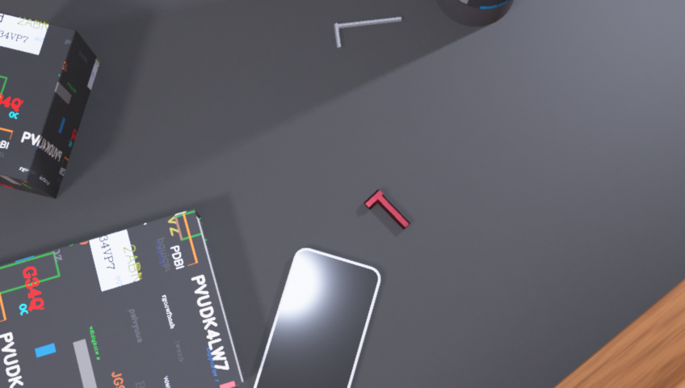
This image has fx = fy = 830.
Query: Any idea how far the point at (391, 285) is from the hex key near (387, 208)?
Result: About 6.7 cm, straight-line.
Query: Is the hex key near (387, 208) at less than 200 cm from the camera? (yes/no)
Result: Yes
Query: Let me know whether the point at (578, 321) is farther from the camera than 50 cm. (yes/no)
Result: Yes
